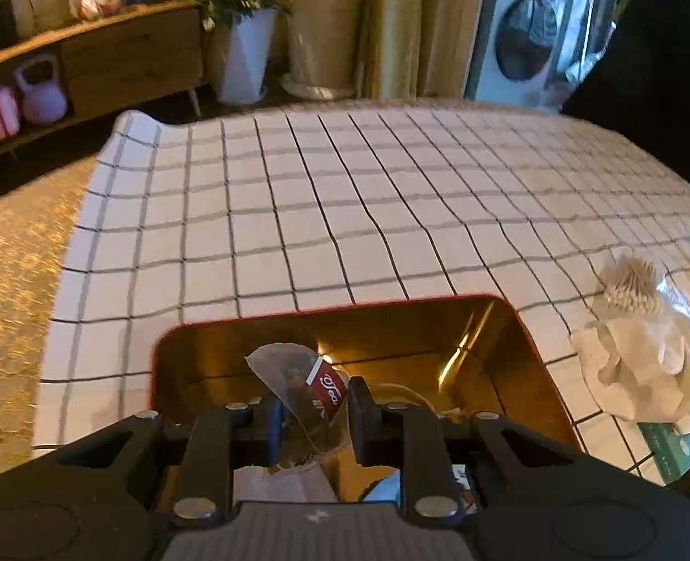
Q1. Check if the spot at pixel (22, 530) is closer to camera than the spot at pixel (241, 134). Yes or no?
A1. Yes

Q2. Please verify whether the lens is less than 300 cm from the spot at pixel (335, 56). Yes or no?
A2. Yes

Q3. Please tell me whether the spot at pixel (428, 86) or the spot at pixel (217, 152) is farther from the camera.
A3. The spot at pixel (428, 86)

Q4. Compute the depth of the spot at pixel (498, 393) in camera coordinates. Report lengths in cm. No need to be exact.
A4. Roughly 22 cm

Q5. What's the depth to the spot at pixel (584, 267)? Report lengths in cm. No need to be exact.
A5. Roughly 33 cm

